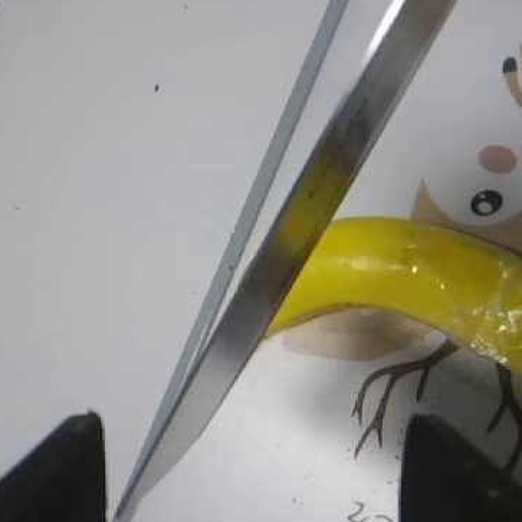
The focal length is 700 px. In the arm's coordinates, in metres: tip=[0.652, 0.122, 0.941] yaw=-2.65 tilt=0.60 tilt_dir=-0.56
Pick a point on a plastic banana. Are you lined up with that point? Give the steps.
Plastic banana: pixel (453, 281)
Going straight down, the gripper lands at: (378, 428)
Gap right in the picture ~ 0.030 m
Gap up in the picture ~ 0.051 m
Picture right, in the arm's axes = (cos(yaw), sin(yaw)) = (cos(-2.65), sin(-2.65)) = (-0.882, -0.472)
Picture up, in the arm's axes = (-sin(yaw), cos(yaw)) = (0.472, -0.882)
Move = gap right * picture right + gap up * picture up = 0.030 * (-0.882, -0.472) + 0.051 * (0.472, -0.882) = (-0.002, -0.059) m
Target = tip + move = (0.652, 0.122) + (-0.002, -0.059) = (0.650, 0.063) m
Length of the move = sqrt((-0.002)**2 + (-0.059)**2) = 0.059 m
Lined up (within 0.02 m)? 0.059 >= 0.02, so no
